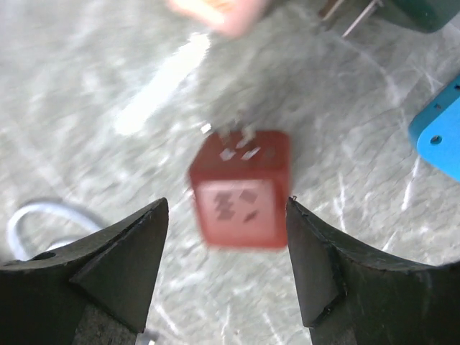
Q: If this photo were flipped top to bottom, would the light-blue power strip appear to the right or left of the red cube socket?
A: right
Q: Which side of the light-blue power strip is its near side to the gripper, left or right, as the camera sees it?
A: left
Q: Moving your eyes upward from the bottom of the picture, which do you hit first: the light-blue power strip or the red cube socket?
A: the red cube socket
